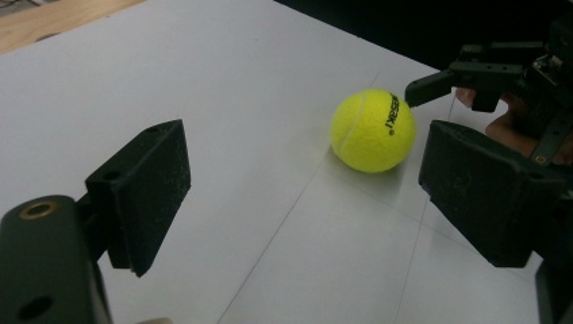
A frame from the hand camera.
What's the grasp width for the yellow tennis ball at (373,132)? roughly 6.3 centimeters
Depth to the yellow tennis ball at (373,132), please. Its depth is about 20.8 centimeters.
